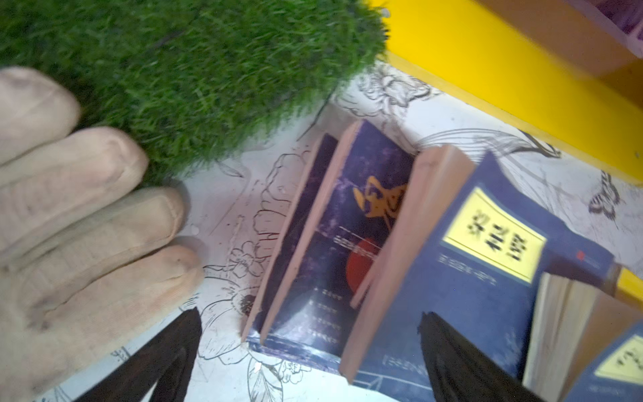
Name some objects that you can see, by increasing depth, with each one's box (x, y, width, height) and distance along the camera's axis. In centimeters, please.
- beige glove: [0, 67, 203, 335], 11.8 cm
- blue book: [354, 153, 259, 248], 13.5 cm
- green artificial grass mat: [0, 0, 386, 185], 13.9 cm
- blue book: [248, 121, 166, 252], 14.2 cm
- blue book: [242, 134, 96, 212], 16.6 cm
- yellow box: [371, 0, 272, 185], 24.0 cm

